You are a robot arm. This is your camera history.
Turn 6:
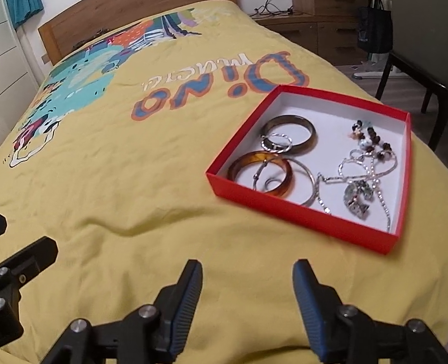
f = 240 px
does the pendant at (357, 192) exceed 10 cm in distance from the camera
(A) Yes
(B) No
A
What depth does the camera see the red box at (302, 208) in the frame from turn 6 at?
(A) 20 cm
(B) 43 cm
A
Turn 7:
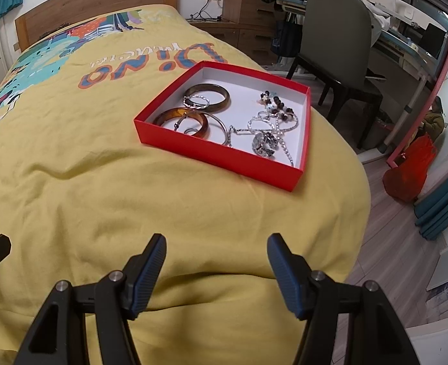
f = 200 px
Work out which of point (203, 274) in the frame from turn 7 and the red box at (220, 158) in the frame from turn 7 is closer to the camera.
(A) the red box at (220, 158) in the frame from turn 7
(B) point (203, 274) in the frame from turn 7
B
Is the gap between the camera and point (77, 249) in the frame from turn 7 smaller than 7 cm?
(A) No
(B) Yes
A
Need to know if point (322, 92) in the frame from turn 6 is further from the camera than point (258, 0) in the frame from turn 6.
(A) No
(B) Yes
A
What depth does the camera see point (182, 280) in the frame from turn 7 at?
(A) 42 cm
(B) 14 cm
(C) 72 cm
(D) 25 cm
B
